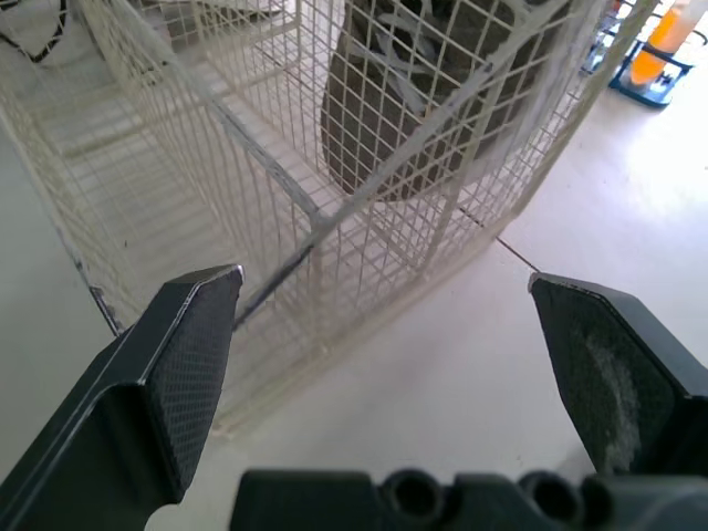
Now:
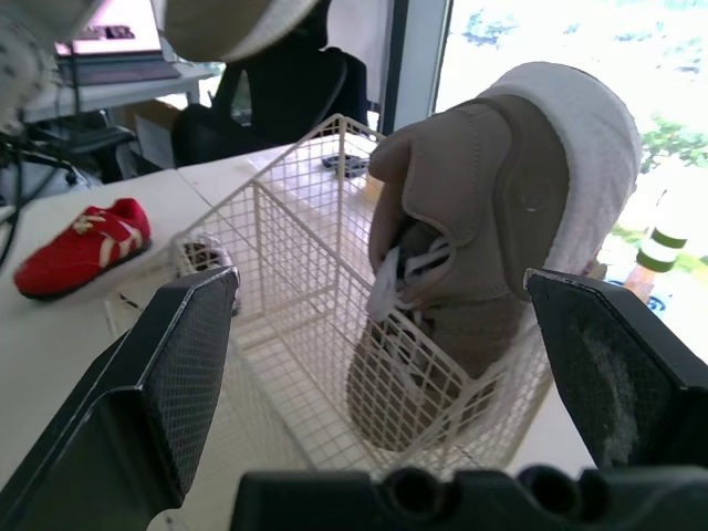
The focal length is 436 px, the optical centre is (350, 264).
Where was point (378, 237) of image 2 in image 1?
out of view
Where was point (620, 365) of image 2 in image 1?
on the gripper
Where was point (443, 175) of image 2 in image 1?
out of view
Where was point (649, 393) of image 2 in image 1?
on the gripper
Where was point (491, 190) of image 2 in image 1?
out of view
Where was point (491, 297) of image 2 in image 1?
out of view
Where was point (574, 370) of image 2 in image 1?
on the gripper
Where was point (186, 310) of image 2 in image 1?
on the gripper
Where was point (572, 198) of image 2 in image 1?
out of view
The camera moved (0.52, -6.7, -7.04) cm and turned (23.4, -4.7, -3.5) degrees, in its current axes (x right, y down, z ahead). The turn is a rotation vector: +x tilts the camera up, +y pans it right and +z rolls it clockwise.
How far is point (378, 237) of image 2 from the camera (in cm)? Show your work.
Same point in image 1: out of view, so can't triangulate
Depth by eye ~ 22.7 cm
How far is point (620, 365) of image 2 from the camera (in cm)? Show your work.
Same point in image 1: it moves with the camera, so can't triangulate
Depth by eye ~ 6.8 cm
